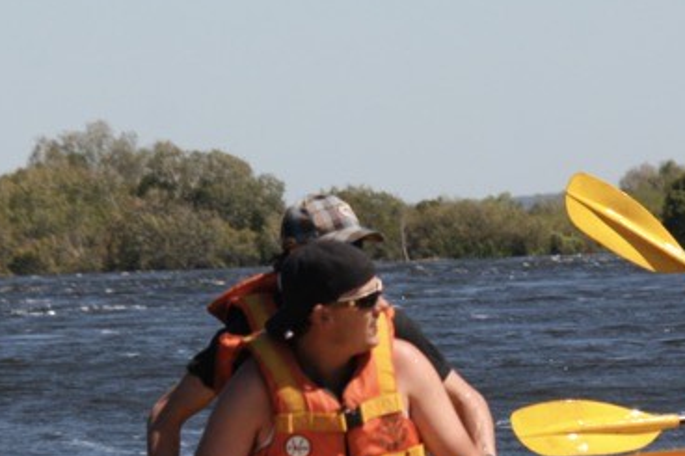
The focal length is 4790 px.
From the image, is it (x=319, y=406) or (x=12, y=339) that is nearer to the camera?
(x=319, y=406)

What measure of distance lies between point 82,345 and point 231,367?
4614 centimetres

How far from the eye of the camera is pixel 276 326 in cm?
1130

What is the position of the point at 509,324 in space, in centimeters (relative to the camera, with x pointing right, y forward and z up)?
(210, 6050, -122)

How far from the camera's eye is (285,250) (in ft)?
40.4

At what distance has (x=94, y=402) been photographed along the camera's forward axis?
38747mm

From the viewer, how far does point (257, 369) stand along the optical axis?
11.4m

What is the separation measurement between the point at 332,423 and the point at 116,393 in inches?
1153

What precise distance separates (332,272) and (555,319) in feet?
169

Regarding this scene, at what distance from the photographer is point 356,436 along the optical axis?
450 inches

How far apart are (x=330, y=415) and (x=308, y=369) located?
126mm

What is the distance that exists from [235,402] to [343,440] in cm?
28

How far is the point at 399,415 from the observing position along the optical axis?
11.5m

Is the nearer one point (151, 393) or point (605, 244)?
point (605, 244)

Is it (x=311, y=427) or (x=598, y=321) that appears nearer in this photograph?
(x=311, y=427)

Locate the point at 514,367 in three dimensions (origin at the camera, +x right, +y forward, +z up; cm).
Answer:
(159, 4410, -129)

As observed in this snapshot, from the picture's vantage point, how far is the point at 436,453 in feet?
38.0

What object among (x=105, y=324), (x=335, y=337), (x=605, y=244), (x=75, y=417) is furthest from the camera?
(x=105, y=324)

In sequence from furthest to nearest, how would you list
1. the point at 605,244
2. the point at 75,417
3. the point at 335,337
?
1. the point at 75,417
2. the point at 605,244
3. the point at 335,337

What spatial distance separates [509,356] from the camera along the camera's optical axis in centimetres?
4753

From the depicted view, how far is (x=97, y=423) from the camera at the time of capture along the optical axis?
3460cm

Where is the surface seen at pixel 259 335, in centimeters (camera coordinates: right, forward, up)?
(-20, 1143, -26)

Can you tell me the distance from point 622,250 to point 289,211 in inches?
331
